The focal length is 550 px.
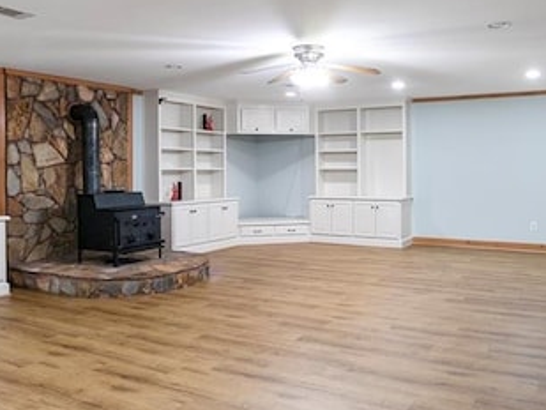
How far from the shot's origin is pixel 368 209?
8.63 meters

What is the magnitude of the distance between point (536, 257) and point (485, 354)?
14.5 ft

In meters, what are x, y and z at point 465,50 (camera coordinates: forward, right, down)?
(5.03, 1.79, -1.45)

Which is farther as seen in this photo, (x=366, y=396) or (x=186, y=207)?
(x=186, y=207)

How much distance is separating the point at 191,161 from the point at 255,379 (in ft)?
18.7

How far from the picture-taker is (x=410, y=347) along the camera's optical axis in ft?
12.6

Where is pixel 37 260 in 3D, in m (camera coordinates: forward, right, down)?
(6.21, -2.64, 0.61)

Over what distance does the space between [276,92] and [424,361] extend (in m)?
5.34

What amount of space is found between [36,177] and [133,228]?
125cm

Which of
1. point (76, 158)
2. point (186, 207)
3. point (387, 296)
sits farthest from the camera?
point (186, 207)

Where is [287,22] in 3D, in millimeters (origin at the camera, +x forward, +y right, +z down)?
(3959, 104, -1352)

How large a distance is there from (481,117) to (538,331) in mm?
4731

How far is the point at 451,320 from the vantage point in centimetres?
449

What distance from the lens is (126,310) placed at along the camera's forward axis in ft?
16.1

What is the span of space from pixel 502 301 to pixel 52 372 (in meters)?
3.86

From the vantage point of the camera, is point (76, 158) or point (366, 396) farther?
point (76, 158)

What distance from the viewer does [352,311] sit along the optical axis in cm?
480

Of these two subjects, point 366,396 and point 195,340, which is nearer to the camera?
point 366,396

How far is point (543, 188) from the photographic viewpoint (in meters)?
7.82

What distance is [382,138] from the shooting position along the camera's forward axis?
919cm

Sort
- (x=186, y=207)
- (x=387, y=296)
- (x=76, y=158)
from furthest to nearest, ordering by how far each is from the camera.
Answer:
1. (x=186, y=207)
2. (x=76, y=158)
3. (x=387, y=296)

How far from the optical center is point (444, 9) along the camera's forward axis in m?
3.69

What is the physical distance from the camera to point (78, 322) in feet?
14.9
